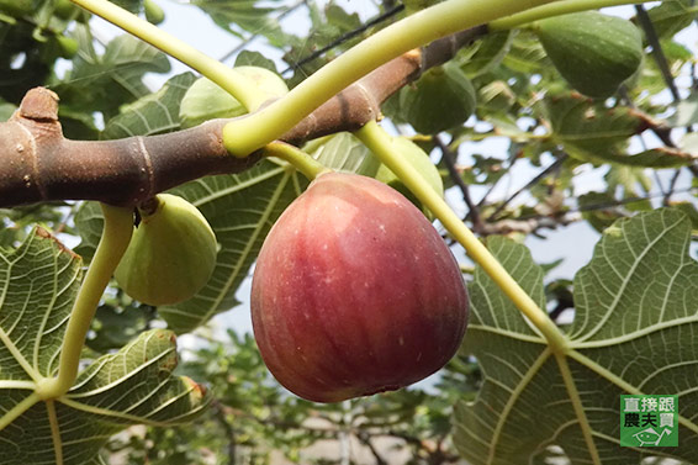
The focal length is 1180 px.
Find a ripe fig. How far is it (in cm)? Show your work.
Pixel: (355, 291)
Edge pixels: (348, 175), (360, 395)
Apparent span = sqrt((360 - 348)**2 + (395 - 175)**2) = 220 px
Actual span ~ 5.4 cm
Distance from the camera = focal length * actual span / apparent span = 1180 * 5.4 / 220 = 29.0 cm
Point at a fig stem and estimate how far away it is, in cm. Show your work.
Pixel: (459, 232)
Edge pixels: (365, 126), (565, 350)
Apparent span = sqrt((565 - 365)**2 + (350 - 126)**2) = 300 px
Actual span ~ 8.7 cm
Distance from the camera = focal length * actual span / apparent span = 1180 * 8.7 / 300 = 34.2 cm
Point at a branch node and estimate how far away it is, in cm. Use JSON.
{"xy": [40, 106], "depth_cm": 27.4}
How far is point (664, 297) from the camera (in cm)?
40.0
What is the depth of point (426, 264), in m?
0.293
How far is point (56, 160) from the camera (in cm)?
27.0
